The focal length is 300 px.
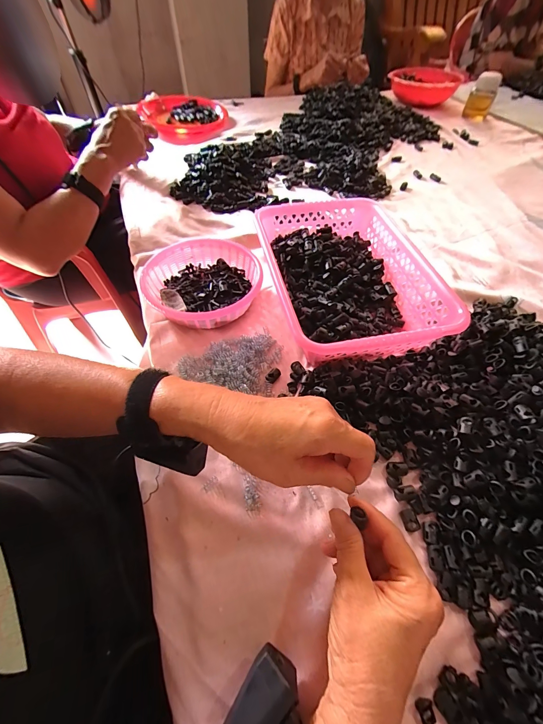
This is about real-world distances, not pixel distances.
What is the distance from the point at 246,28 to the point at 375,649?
8.924 ft

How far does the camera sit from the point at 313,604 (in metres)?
0.251

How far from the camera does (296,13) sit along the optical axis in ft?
3.529

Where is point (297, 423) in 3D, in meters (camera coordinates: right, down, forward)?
(0.019, 0.045, 0.219)

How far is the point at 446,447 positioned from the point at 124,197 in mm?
748

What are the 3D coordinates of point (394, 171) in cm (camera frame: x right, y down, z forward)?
(30.4, -47.0, 73.6)

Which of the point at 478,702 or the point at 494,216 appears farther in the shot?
the point at 494,216

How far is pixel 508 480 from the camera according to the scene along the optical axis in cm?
28.8

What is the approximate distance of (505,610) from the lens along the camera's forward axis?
251mm

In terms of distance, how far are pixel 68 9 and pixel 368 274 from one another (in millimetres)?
1634

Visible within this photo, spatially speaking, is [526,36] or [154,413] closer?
[154,413]

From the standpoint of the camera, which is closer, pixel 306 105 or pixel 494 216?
pixel 494 216

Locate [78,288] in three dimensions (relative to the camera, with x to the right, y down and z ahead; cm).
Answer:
(-42.1, -16.0, 65.1)

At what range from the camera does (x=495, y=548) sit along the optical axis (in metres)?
0.269

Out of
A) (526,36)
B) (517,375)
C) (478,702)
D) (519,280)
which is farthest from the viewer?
(526,36)

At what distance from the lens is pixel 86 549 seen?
0.926 feet

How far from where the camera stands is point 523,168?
2.467ft

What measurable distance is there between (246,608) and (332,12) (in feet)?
5.612

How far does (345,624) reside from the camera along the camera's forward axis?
198 millimetres

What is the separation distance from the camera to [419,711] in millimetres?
218

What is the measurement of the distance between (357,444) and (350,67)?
1415 millimetres

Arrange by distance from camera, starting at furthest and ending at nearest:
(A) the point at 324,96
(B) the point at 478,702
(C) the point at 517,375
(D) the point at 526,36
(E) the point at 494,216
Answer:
(D) the point at 526,36
(A) the point at 324,96
(E) the point at 494,216
(C) the point at 517,375
(B) the point at 478,702

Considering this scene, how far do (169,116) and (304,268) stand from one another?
0.790 metres
